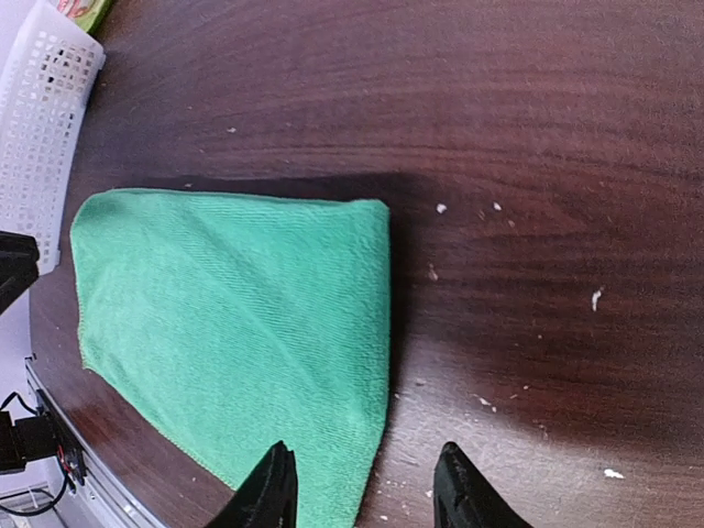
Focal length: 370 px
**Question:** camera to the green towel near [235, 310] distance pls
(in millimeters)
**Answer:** around 171 millimeters

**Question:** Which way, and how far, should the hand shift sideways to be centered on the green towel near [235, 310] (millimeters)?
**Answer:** 60 millimeters left

